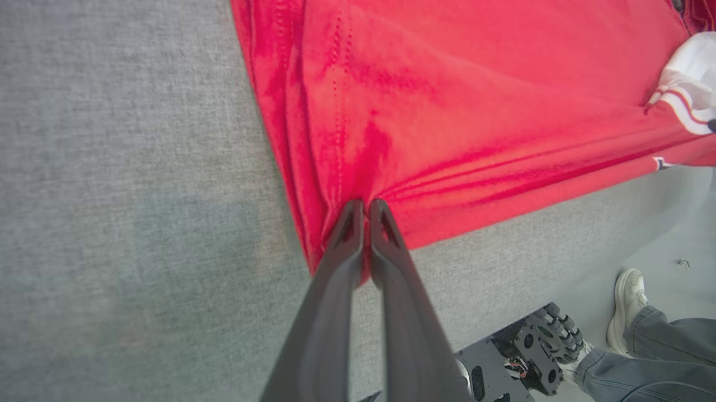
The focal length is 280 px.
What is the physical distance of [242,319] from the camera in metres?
0.115

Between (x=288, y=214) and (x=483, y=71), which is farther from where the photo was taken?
(x=483, y=71)

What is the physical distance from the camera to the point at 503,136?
167 millimetres

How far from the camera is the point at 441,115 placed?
147 millimetres

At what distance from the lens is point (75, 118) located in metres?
0.087

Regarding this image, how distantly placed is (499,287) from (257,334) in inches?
5.87

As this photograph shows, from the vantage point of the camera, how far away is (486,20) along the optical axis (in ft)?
0.554

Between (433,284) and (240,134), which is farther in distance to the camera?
(433,284)

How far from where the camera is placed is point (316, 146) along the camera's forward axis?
117 mm

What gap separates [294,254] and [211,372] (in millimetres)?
59

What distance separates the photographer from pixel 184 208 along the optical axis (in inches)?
4.03

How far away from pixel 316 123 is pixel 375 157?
0.098 feet

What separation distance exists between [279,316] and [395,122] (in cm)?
10.5

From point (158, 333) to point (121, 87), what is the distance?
92 mm

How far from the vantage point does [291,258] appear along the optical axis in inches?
4.74

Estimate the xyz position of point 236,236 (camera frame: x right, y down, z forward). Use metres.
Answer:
(-0.050, 0.017, 0.111)

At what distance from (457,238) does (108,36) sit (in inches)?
7.08

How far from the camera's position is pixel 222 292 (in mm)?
111

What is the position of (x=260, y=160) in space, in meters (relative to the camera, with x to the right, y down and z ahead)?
(-0.040, -0.014, 0.113)

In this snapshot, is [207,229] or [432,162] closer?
[207,229]

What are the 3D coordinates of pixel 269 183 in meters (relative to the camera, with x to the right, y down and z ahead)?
(-0.037, -0.005, 0.115)
